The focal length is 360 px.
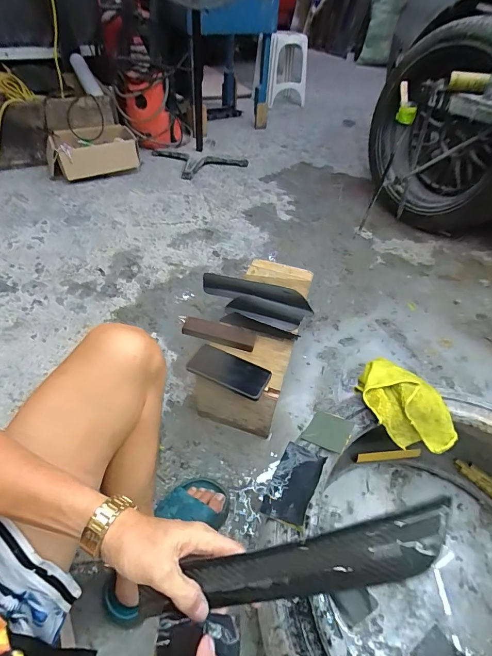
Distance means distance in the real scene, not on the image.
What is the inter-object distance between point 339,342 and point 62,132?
5.088 feet

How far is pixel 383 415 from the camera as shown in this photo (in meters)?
0.605

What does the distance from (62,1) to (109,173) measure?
0.827 m

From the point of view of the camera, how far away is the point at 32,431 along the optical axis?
394mm

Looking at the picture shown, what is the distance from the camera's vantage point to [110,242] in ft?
4.439

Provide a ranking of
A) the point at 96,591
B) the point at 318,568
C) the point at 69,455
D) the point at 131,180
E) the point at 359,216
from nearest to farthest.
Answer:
the point at 318,568, the point at 69,455, the point at 96,591, the point at 359,216, the point at 131,180

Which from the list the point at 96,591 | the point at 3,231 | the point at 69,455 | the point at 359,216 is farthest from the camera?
the point at 359,216

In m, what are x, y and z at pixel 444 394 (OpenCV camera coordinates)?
(0.369, 0.123, 0.664)

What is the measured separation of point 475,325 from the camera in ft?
3.648

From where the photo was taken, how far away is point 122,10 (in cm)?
154.0

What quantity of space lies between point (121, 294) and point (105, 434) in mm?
802

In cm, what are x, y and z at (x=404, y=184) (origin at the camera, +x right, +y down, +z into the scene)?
(62.0, -56.1, 139.8)

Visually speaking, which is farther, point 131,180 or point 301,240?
point 131,180

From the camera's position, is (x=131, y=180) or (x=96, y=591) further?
(x=131, y=180)

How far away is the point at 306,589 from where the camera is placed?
1.009ft

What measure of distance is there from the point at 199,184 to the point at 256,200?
11.34 inches

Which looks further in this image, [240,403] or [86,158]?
[86,158]

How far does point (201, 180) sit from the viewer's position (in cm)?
172.8

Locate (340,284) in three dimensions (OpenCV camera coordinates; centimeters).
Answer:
(32.7, -15.1, 123.8)

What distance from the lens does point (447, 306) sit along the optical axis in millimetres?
1176

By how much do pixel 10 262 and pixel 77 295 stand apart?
30.3 centimetres

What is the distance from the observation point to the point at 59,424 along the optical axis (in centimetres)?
40.1

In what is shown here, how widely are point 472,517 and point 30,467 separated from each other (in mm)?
814
